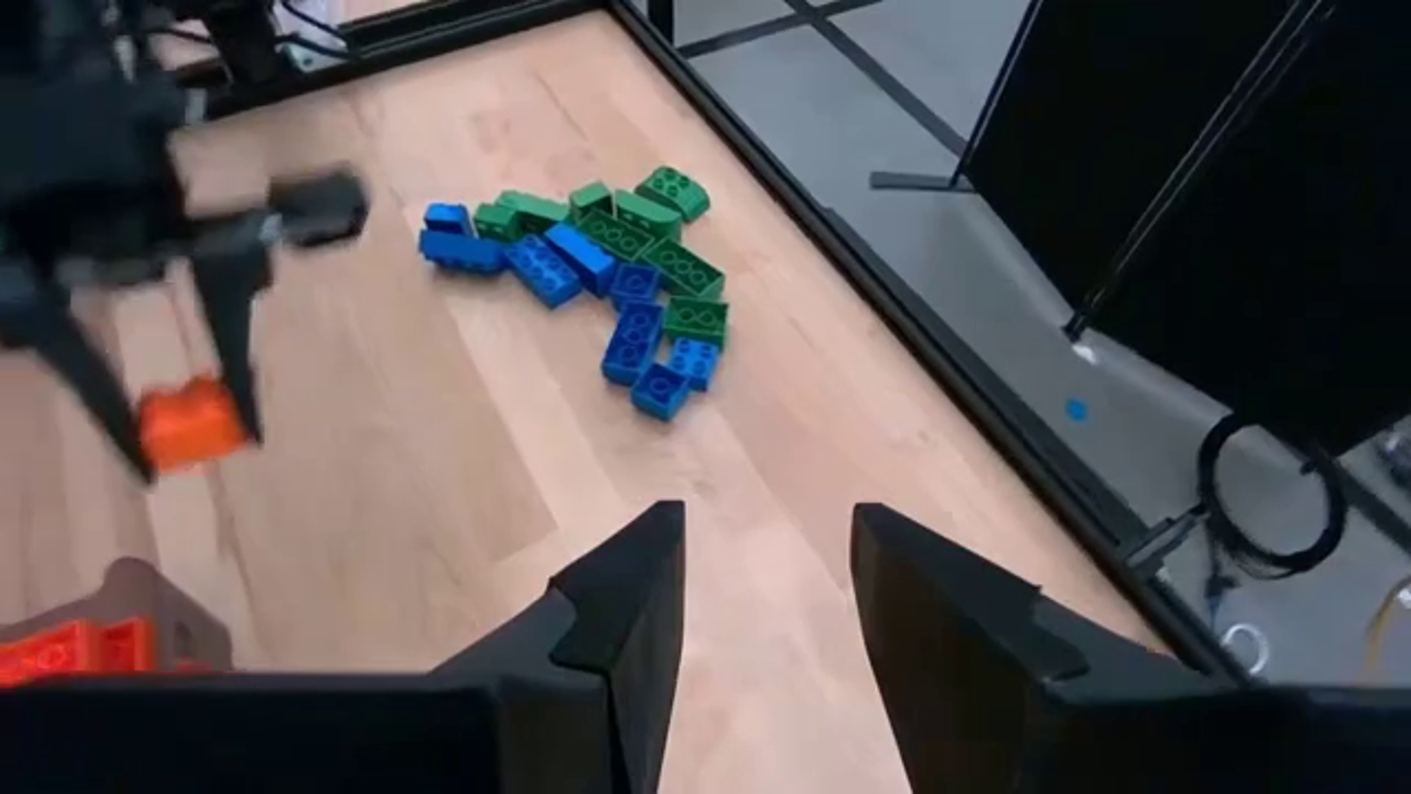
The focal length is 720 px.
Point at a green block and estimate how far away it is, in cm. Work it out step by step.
Position in the image: (669, 186)
Edge pixels: (648, 177), (706, 209)
Apparent span = √((706 − 648)² + (209 − 177)²) = 66 px
True span ≈ 5.8 cm
Depth = focal length × true span ÷ apparent span = 720 × 5.8 ÷ 66 = 63.3 cm
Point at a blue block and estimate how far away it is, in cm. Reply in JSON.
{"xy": [545, 274], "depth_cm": 57.0}
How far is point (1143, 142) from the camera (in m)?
1.360
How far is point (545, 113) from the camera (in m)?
0.704
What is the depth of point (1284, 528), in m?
1.402
